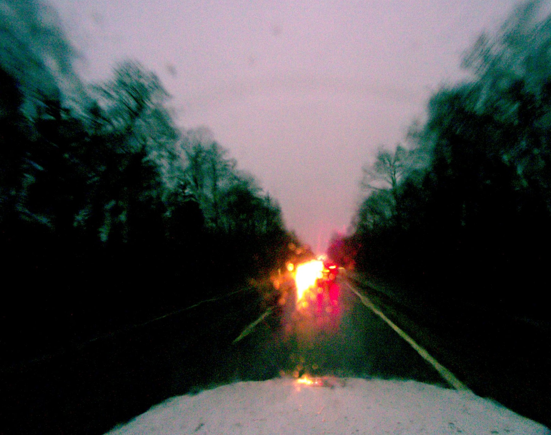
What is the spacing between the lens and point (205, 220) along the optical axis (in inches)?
1604

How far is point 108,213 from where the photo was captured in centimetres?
1814

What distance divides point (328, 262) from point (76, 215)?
1577 cm

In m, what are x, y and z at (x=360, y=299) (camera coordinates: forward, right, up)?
(12.37, 3.48, -3.29)

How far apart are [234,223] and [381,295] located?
3704 cm

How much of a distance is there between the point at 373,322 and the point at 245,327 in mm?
3124

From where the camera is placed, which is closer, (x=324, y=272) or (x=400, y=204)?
(x=324, y=272)

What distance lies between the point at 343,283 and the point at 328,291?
4.20ft

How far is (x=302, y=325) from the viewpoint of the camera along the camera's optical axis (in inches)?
286

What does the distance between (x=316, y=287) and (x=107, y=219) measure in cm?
1403

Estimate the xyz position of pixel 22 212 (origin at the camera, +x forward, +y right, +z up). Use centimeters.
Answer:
(1965, -1369, 11)

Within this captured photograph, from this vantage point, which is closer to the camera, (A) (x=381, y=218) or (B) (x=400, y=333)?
(B) (x=400, y=333)

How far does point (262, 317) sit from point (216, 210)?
119 feet

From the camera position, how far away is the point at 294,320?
7935 mm

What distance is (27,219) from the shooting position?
65.3ft

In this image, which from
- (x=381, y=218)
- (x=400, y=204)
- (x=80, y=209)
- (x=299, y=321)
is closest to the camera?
(x=299, y=321)

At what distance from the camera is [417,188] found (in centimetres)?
2496

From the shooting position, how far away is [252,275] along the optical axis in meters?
45.8

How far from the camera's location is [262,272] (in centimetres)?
5476

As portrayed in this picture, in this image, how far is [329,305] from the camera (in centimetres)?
2319

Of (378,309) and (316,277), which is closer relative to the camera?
(378,309)

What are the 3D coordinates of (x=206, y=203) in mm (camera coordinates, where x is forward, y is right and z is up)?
(43629, -8755, 1631)

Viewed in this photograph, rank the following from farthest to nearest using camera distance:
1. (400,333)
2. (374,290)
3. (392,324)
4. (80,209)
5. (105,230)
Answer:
(105,230), (80,209), (374,290), (392,324), (400,333)
